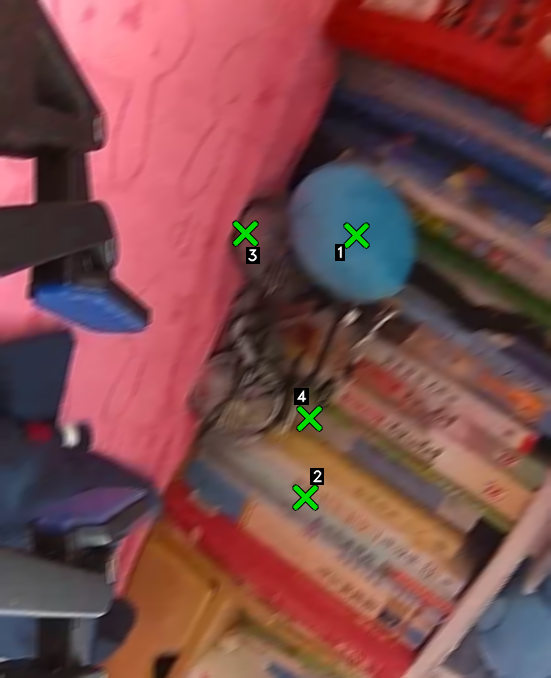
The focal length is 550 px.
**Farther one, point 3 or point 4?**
point 4

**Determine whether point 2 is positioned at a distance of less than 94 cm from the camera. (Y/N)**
Y

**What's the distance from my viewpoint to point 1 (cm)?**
28.2

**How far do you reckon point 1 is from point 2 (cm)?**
20.2

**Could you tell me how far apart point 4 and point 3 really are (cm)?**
14.3

